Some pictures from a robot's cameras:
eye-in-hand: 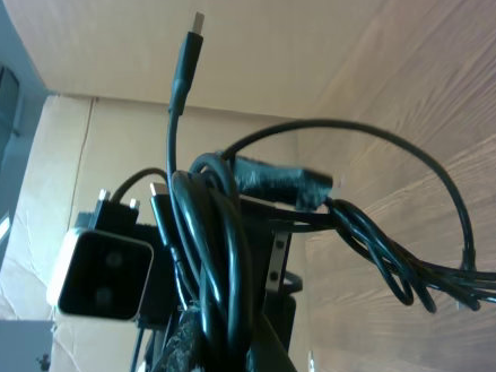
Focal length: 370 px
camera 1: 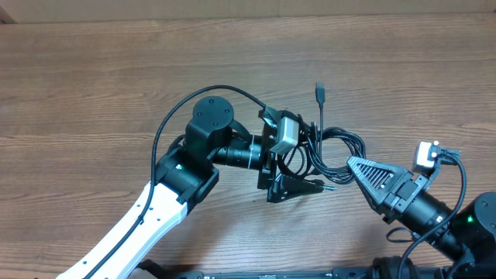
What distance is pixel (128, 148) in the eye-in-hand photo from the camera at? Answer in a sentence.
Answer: That's 42.4 in.
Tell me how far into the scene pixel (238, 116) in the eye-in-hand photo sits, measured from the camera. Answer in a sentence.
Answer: It's about 46.3 in away.
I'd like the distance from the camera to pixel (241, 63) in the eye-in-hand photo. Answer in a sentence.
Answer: The depth is 35.8 in.
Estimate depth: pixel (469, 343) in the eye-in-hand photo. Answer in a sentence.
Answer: It's roughly 18.8 in from the lens.
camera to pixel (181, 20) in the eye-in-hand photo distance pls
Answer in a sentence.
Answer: It's about 30.7 in away.
